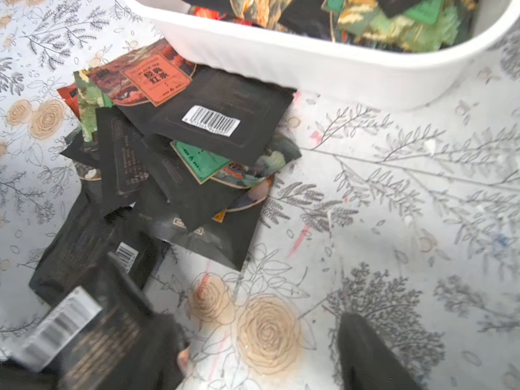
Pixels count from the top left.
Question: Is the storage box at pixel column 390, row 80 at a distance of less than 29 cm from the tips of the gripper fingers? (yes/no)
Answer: Yes.

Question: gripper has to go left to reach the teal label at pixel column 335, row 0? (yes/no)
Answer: No.

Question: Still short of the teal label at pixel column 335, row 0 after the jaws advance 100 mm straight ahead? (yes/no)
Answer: Yes.

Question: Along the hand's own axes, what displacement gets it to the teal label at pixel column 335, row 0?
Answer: 4.8 cm to the right, 9.0 cm up, 14.9 cm forward.

